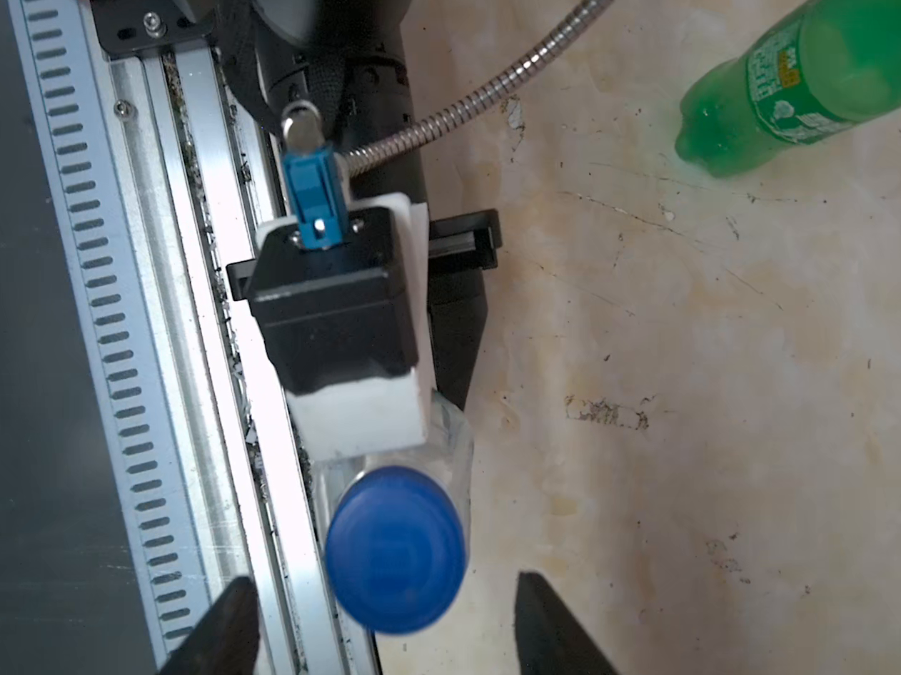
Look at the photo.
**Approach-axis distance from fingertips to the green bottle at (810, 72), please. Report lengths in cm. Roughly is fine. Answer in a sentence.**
The green bottle at (810, 72) lies ahead of the gripper tips, along the gripper axis, by 18 cm.

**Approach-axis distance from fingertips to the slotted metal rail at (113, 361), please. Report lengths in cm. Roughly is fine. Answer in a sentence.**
The slotted metal rail at (113, 361) lies ahead of the gripper tips, along the gripper axis, by 19 cm.

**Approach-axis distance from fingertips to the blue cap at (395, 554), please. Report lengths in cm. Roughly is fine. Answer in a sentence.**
The blue cap at (395, 554) lies ahead of the gripper tips, along the gripper axis, by 1 cm.

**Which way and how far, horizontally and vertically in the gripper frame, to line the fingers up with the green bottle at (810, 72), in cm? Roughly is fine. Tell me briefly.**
Move the gripper 19 cm right and 9 cm up.

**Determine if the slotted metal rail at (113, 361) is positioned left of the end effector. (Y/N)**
Y

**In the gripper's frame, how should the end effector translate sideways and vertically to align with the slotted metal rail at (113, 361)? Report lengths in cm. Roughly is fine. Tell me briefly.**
Move the gripper 17 cm left and 6 cm down.

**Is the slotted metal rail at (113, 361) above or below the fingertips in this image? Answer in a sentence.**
The slotted metal rail at (113, 361) appears above the fingertips in the image.

